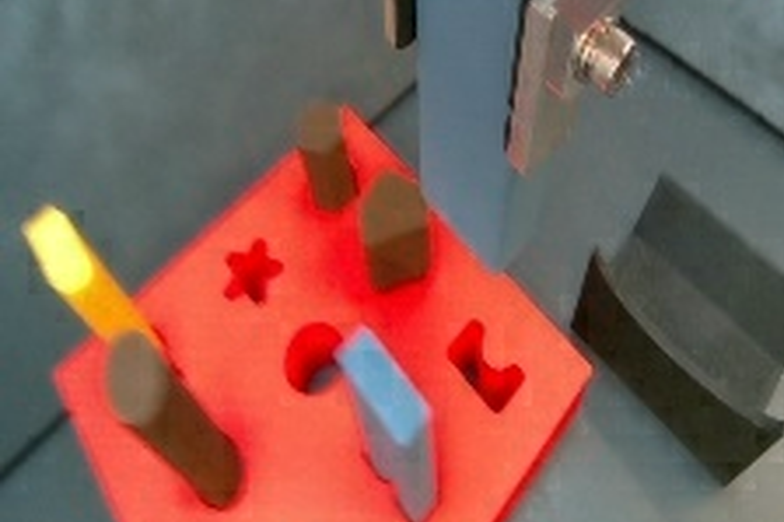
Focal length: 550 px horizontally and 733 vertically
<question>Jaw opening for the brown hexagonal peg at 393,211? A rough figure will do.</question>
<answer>My estimate is 4 centimetres.</answer>
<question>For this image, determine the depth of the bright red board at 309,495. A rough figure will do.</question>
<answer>The camera is 29 centimetres from the bright red board at 309,495.</answer>
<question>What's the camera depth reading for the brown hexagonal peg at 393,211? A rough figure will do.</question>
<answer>The brown hexagonal peg at 393,211 sits about 32 centimetres away.</answer>
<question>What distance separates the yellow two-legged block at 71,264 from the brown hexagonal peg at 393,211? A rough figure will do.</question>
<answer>I get 16 centimetres.</answer>
